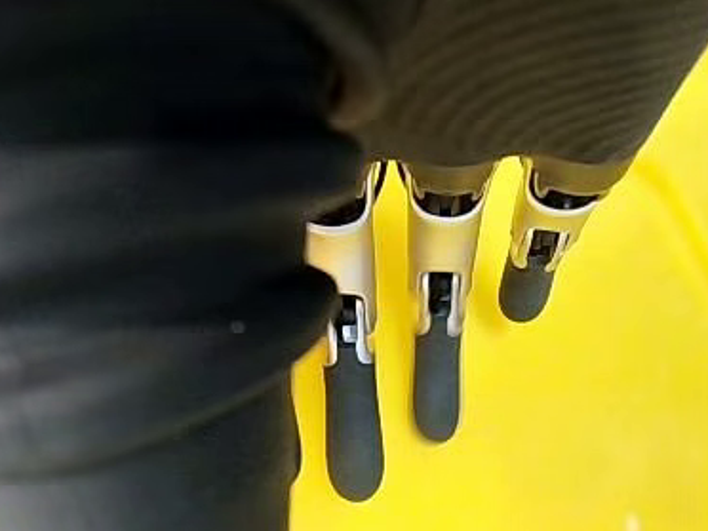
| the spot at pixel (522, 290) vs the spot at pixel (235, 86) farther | the spot at pixel (522, 290) |
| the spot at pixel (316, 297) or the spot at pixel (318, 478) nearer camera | the spot at pixel (316, 297) |
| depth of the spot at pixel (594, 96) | 72 mm |
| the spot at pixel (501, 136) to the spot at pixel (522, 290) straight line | 87 mm |
